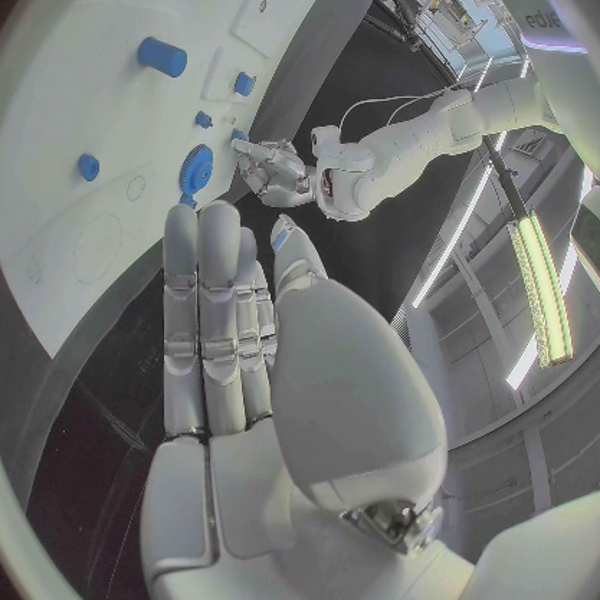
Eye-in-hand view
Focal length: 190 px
Estimate depth: the spot at pixel (291, 81).
32.7 centimetres
How far back from the lens is the spot at pixel (471, 410)?
167.2 centimetres
Tell me how far into the scene the spot at pixel (156, 357) sits, measured from the camera.
60.0 centimetres
what is distance of the spot at pixel (435, 356) to the camera
200.1 centimetres
From this vantage point, how far off is the spot at pixel (435, 219)?
110.1 centimetres
Checking: how far is the spot at pixel (379, 232) from my camera right now?
114.7 centimetres
